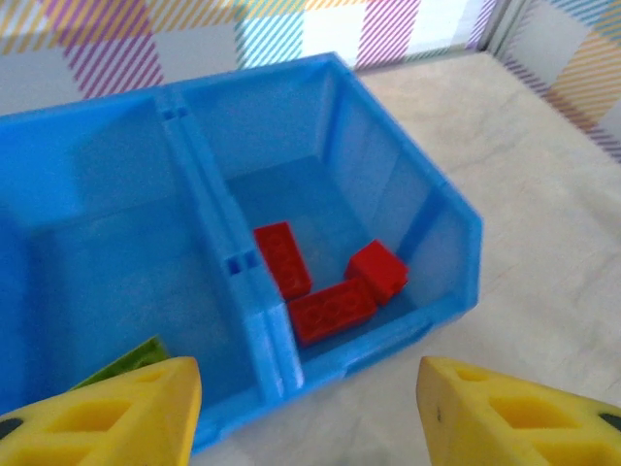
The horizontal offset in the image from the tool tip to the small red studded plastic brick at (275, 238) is twenty-six millimetres left.
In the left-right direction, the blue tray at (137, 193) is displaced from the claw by one hundred fifty-three millimetres left.
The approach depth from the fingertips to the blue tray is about two hundred fifty-nine millimetres.
